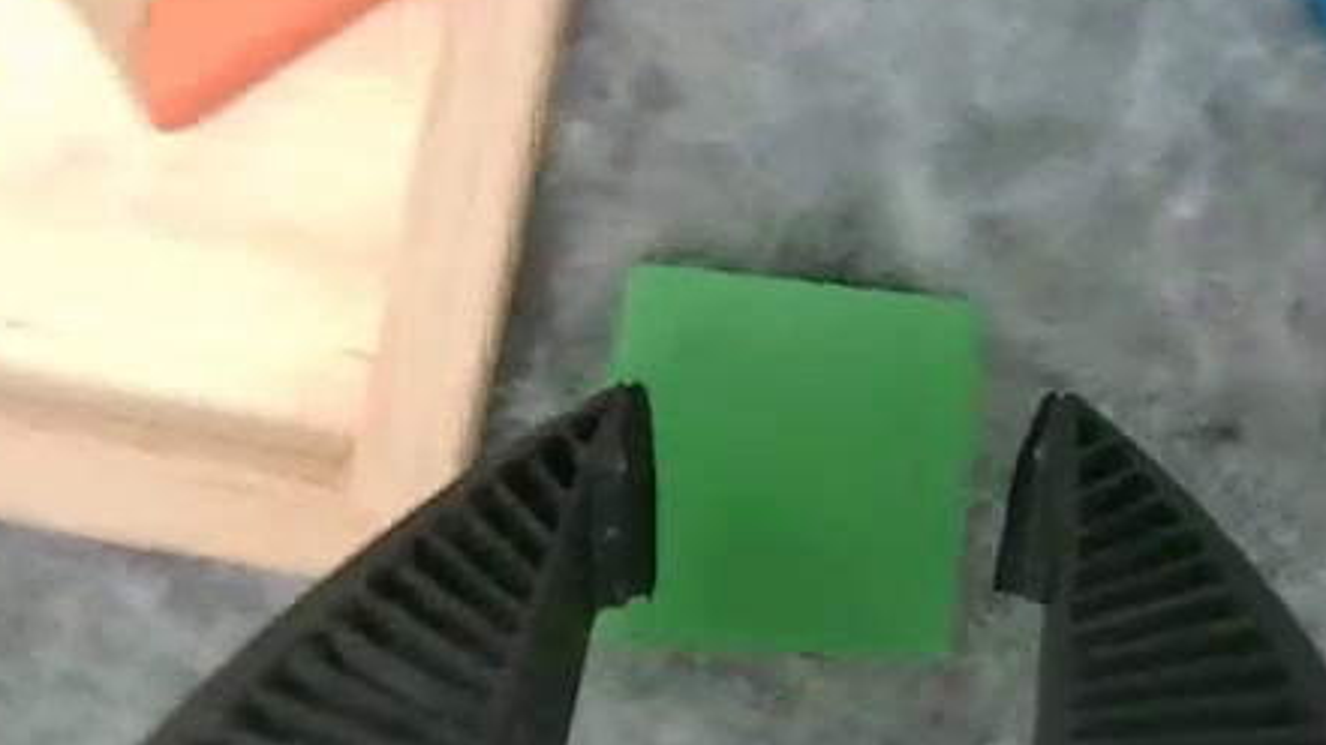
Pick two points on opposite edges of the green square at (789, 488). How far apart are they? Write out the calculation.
Real span ~ 3.6 cm
Endpoints: (783, 651), (798, 282)
Apparent span = sqrt((798 - 783)**2 + (651 - 282)**2) = 369 px
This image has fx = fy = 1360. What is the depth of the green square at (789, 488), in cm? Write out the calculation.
Depth = focal length * real span / apparent span = 1360 * 3.6 / 369 = 13.3 cm
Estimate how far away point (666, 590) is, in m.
0.133
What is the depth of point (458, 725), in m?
0.088
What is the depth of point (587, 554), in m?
0.113
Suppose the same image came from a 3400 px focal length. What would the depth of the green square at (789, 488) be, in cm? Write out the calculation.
Depth = focal length * real span / apparent span = 3400 * 3.6 / 369 = 33.2 cm
